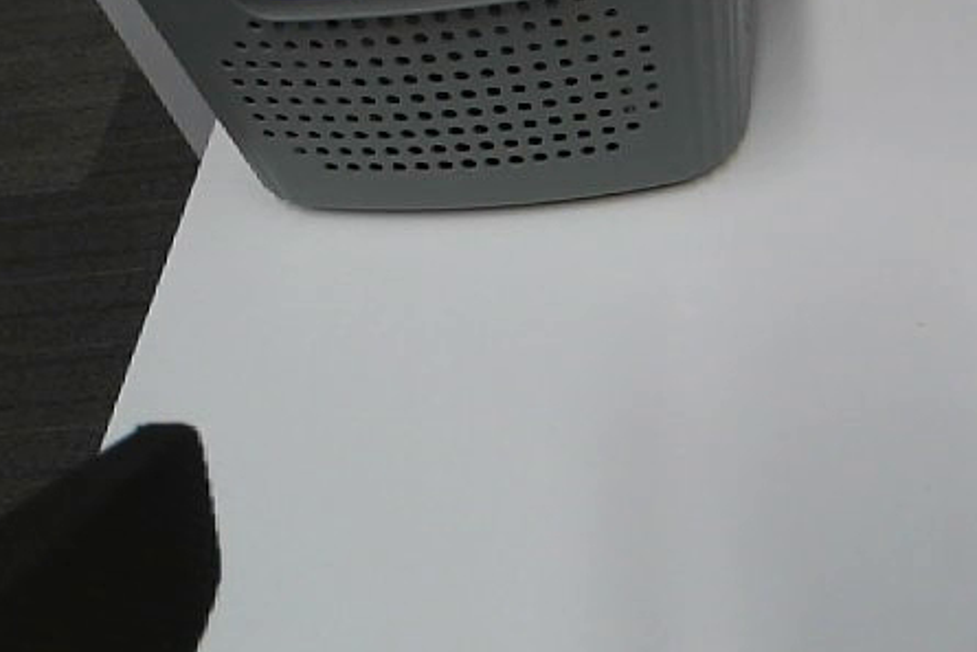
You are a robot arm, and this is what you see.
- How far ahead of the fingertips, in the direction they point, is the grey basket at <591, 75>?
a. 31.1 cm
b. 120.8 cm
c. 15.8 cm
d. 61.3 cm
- a. 31.1 cm
